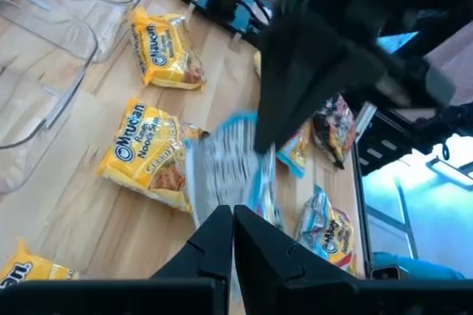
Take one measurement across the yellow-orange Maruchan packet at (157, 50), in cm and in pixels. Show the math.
True size ≈ 8.8 cm
Opposite edges: (136, 57), (190, 41)
Size in the image = √((190 − 136)² + (57 − 41)²) = 56 px
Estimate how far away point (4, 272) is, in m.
0.237
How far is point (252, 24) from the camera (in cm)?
63.2
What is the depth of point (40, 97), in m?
0.358
